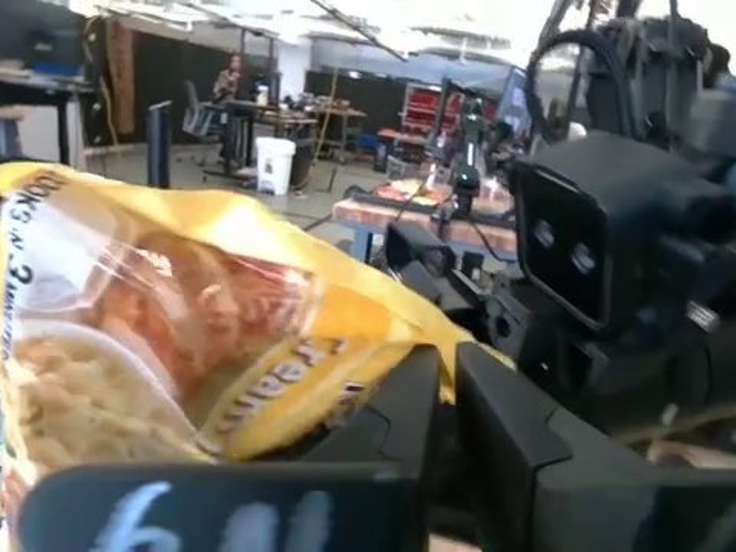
**Tell me the distance between the camera and point (417,25). (in m) Return JSON.**
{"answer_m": 4.980}

**Tell me the distance between the camera and point (141,469). (in m) Return JSON.**
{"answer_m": 0.036}

**Tell me the distance between the camera and point (594,181). (in m) Return JSON.**
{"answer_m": 0.138}

**Tell me the distance between the camera and point (428,75). (in m) Return JSON.**
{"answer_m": 5.208}

**Tell me the distance between the camera and point (157,227). (in m) Return JSON.**
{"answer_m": 0.100}

**Tell me the distance between the camera and point (230,310). (in m) Return JSON.**
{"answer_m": 0.103}

**how far is point (584,204) from point (230,310) in real life
(in m) Return JSON.**
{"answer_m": 0.099}

